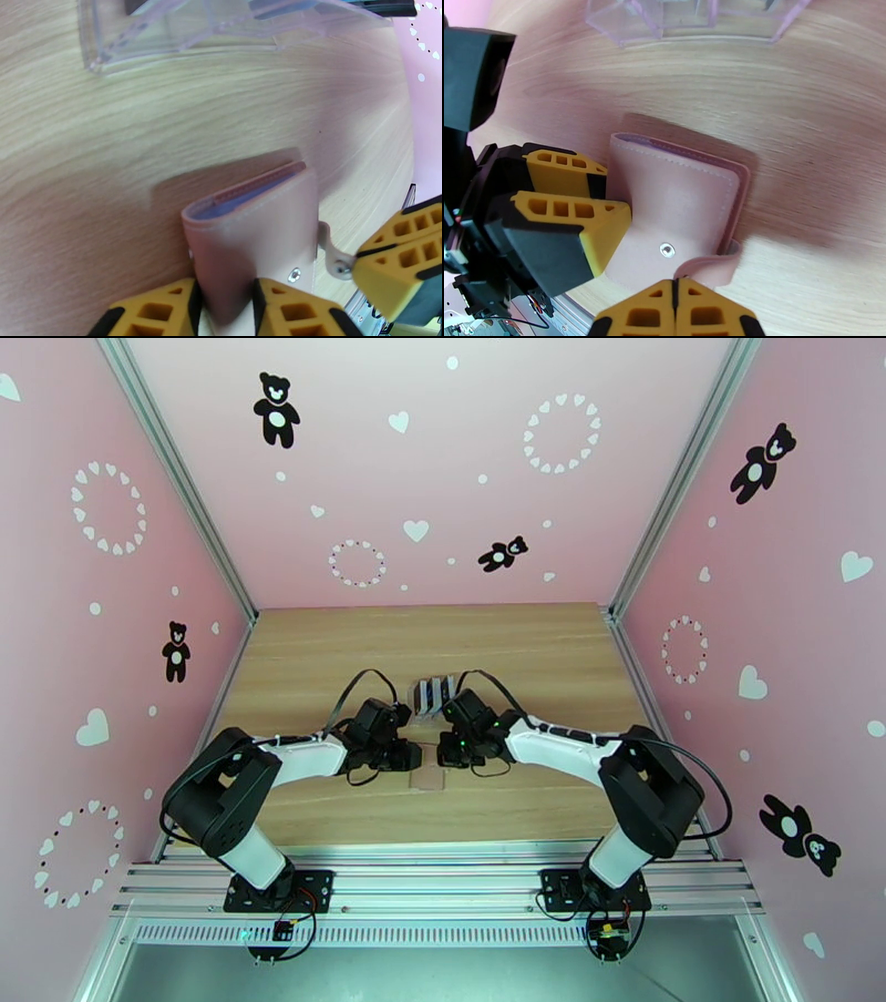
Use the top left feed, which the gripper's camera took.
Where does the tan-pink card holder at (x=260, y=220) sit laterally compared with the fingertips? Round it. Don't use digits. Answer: Right by one centimetre.
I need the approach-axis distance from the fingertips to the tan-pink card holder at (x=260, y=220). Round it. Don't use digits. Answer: One centimetre.
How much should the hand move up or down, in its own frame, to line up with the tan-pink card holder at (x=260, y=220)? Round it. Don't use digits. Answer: Up by three centimetres.
